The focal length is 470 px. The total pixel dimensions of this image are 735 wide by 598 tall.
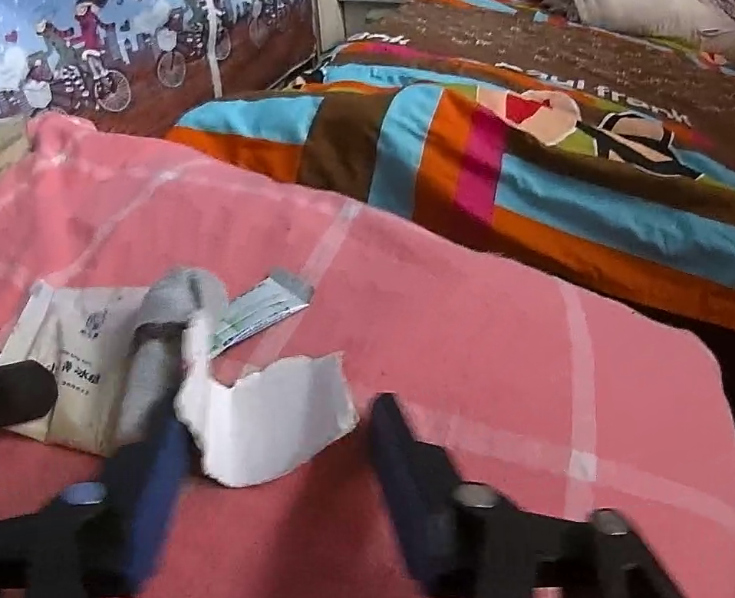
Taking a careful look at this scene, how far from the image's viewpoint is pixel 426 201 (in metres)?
0.428

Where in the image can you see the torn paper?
(271, 423)

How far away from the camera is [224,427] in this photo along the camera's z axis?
0.115 meters

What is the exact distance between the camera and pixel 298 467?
0.116 meters

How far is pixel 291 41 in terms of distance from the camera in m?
1.366

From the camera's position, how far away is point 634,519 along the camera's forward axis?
0.110 m

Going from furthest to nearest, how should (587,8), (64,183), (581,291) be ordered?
(587,8) → (64,183) → (581,291)

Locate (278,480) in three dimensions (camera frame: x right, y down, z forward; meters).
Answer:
(-0.021, 0.046, 0.113)

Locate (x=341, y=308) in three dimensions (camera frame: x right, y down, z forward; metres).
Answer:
(-0.009, 0.003, 0.162)

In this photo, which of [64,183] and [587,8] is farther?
[587,8]

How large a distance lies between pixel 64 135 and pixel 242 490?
0.292 metres

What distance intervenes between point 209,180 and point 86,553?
203 millimetres

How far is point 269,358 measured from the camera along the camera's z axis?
14.5cm

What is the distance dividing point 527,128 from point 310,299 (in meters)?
0.376

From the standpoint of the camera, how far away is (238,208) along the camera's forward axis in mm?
206

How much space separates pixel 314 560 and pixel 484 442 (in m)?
0.056

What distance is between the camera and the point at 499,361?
0.484 ft

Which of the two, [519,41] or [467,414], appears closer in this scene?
[467,414]
